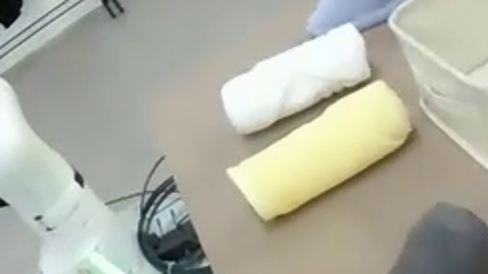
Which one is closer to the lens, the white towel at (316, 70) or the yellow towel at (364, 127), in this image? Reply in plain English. Of the white towel at (316, 70) and the yellow towel at (364, 127), nearest the camera position is the yellow towel.
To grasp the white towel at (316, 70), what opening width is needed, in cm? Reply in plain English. The width of the white towel at (316, 70) is 8.2 cm.
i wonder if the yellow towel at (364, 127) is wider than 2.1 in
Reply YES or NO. YES
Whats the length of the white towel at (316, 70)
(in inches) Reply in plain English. The actual length of the white towel at (316, 70) is close to 8.3 in.
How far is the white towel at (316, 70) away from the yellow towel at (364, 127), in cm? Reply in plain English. The white towel at (316, 70) and the yellow towel at (364, 127) are 16.8 cm apart.
